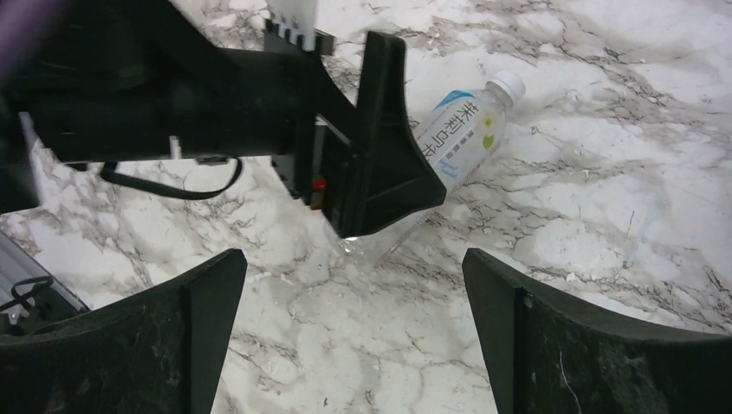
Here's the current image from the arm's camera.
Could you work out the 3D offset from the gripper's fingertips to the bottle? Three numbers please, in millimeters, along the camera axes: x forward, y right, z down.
(149, 79, -77)
